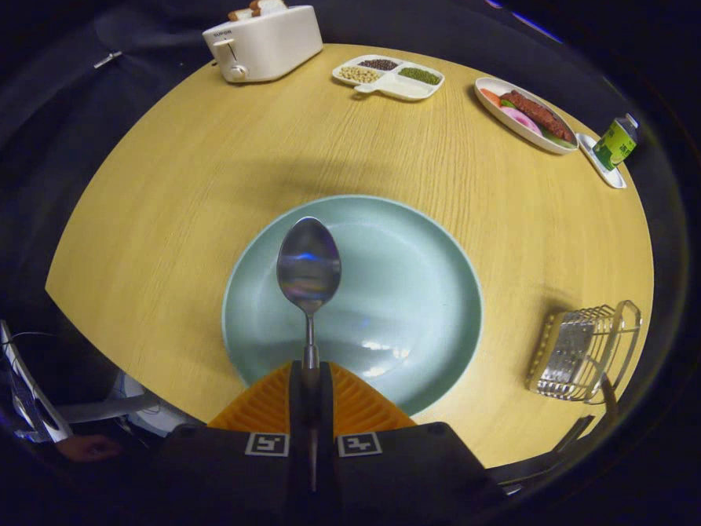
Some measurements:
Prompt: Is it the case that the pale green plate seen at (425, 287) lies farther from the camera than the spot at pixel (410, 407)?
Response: Yes.

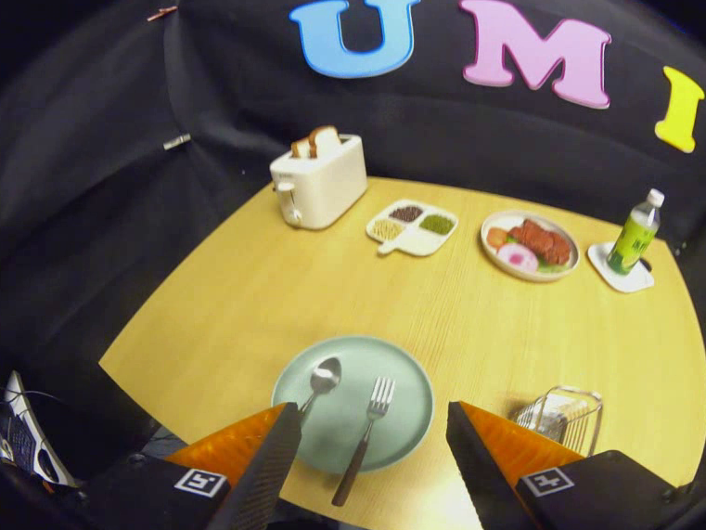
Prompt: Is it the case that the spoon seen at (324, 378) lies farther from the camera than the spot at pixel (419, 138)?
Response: No.

